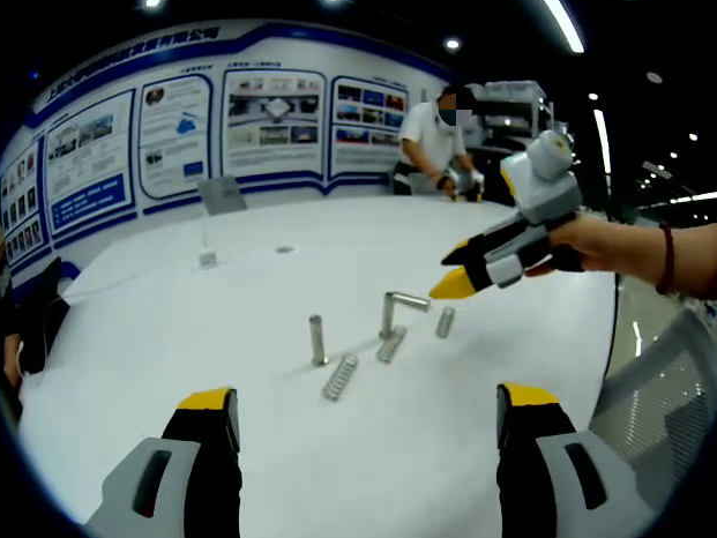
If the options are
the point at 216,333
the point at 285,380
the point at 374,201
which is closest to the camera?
the point at 285,380

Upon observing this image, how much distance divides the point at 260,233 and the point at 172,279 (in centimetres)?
30.4

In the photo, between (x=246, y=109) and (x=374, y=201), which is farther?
(x=246, y=109)

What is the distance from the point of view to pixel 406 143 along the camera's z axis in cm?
134.9

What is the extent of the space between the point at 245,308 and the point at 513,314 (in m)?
0.404

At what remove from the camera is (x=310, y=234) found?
0.641m

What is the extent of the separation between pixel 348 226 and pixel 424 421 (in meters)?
0.606

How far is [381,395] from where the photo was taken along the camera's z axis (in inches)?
8.09

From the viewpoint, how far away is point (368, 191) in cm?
262.3

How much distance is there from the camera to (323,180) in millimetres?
2299

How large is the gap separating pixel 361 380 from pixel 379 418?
1.86 inches

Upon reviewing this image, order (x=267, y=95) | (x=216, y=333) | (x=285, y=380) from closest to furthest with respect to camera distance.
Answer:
1. (x=285, y=380)
2. (x=216, y=333)
3. (x=267, y=95)

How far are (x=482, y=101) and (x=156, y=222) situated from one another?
3.337 m

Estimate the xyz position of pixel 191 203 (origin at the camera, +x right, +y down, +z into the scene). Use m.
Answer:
(-1.454, -0.574, 1.711)

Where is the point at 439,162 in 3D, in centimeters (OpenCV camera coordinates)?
(54.7, -73.2, 149.4)

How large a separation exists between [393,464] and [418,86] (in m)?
3.310

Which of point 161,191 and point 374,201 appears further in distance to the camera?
point 161,191

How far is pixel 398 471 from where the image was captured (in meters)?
0.134

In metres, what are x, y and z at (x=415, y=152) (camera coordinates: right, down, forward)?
(0.337, -0.701, 1.331)

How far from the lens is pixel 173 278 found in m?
0.392

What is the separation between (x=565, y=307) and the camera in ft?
1.089

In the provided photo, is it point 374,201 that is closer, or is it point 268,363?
point 268,363

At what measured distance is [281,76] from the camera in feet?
5.273
